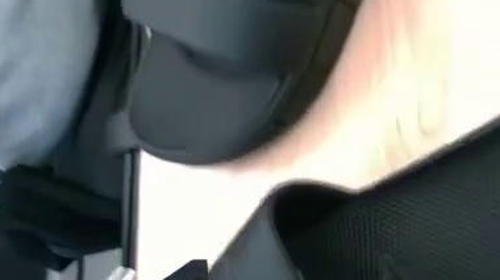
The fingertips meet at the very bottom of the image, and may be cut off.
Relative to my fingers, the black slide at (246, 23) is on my left.
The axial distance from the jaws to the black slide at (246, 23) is 8.9 cm.
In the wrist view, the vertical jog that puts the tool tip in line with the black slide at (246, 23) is 6.3 cm up.
